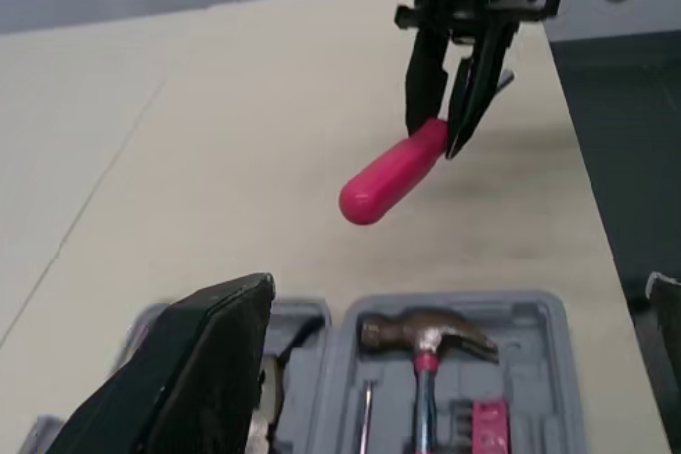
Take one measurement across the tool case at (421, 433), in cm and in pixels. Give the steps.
Actual size ~ 14.3 cm
Opposite edges: (275, 437), (583, 429)
Size in the image = sqrt((583 - 275)**2 + (437 - 429)**2) = 308 px
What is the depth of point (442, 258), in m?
0.345
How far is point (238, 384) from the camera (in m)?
0.082
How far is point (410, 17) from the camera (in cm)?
28.6
